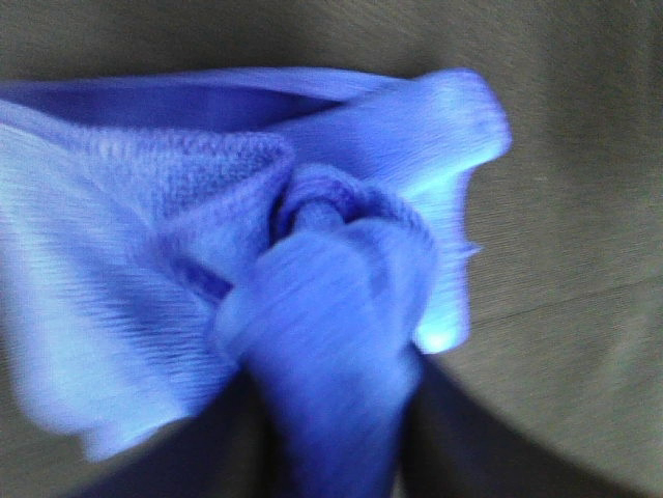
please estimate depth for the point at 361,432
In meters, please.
approximately 0.079 meters

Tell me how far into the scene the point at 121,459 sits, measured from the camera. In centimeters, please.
approximately 20.3 centimeters

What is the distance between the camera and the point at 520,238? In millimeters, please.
approximately 253 millimeters

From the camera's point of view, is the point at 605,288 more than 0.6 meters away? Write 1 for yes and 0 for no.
0

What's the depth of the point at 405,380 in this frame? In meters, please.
approximately 0.089 meters

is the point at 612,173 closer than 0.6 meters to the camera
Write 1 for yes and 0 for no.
1

